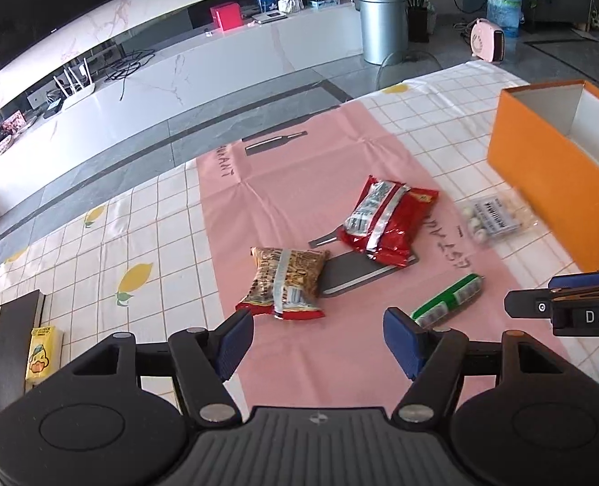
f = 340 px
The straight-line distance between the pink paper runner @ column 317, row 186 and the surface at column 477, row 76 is 46 cm.
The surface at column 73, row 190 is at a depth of 134 cm.
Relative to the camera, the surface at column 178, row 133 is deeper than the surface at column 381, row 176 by 101 cm.
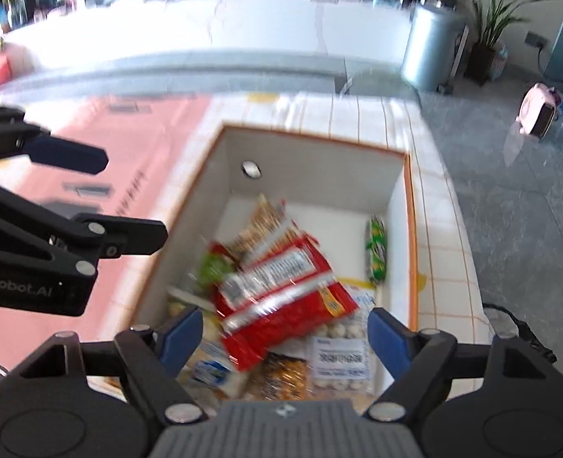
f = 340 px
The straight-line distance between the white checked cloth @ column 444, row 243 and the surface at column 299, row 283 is 22 cm.
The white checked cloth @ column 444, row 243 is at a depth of 41 cm.
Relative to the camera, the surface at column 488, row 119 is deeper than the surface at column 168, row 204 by 92 cm.
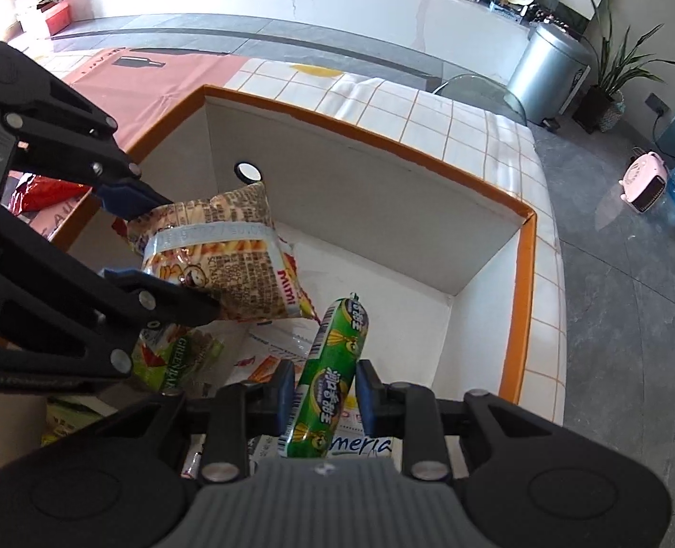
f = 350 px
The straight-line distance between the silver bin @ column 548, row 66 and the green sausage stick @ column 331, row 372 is 143 cm.
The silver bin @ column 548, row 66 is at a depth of 100 cm.
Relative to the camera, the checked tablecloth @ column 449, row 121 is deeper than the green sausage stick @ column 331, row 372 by 23 cm.
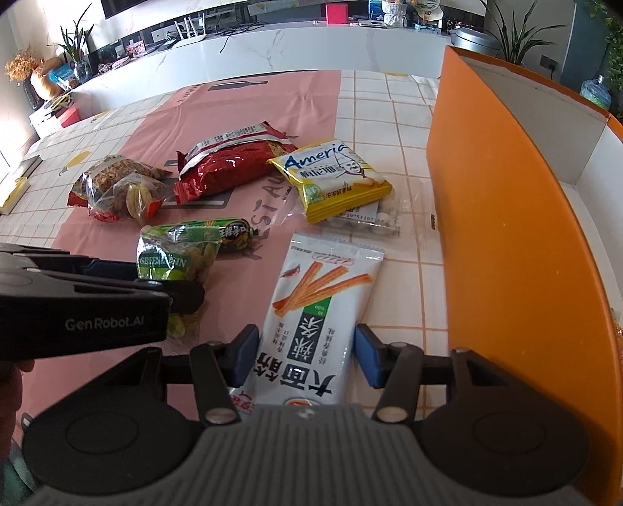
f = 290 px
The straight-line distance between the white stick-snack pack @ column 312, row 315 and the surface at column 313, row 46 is 161 cm.
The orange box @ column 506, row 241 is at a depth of 10 cm.
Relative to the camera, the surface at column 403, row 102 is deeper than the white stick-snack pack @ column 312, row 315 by 19 cm.
